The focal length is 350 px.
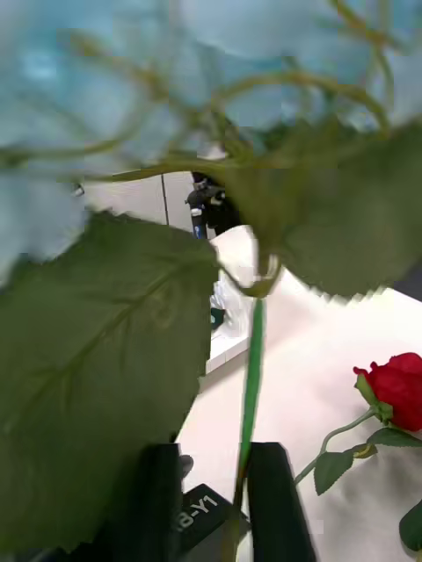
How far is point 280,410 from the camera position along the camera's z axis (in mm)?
461

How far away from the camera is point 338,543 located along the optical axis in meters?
0.326

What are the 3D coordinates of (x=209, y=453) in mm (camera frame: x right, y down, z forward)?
(4, 224, 448)

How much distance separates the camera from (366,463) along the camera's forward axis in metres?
0.372

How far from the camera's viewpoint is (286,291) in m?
0.656

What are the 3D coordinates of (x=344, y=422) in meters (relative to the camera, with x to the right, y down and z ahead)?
(0.167, 0.171, 0.416)

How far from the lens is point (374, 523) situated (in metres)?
0.328

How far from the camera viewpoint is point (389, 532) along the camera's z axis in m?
0.319

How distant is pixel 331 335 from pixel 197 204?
26.16 inches

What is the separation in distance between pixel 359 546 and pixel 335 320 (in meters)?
0.304

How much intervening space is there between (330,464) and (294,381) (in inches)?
6.89

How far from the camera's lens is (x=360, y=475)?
1.200 feet

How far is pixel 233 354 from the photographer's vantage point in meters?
0.540

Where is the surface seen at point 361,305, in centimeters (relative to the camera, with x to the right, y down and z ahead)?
(25.1, 3.7, 55.8)

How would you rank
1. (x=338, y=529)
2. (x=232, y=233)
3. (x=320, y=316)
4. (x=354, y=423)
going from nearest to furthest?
(x=338, y=529) < (x=354, y=423) < (x=320, y=316) < (x=232, y=233)

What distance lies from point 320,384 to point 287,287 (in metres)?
0.233

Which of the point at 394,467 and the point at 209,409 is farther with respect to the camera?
the point at 209,409

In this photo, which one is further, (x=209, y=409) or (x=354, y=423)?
(x=209, y=409)

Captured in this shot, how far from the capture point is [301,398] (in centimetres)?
46.5

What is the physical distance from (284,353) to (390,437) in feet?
0.706

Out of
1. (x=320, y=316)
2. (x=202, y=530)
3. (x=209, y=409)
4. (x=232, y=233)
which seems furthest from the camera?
(x=232, y=233)

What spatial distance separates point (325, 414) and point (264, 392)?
0.298 feet
